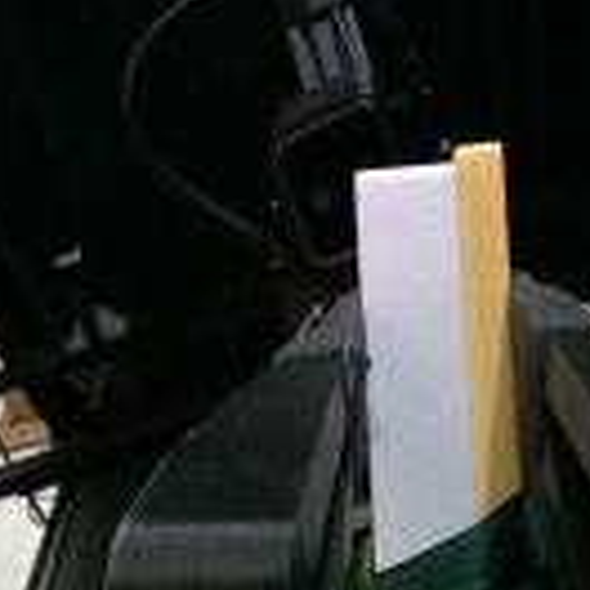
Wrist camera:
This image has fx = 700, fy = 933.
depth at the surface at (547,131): 0.811 meters
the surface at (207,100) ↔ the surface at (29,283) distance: 0.284 meters
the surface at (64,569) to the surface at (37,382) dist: 0.266 meters
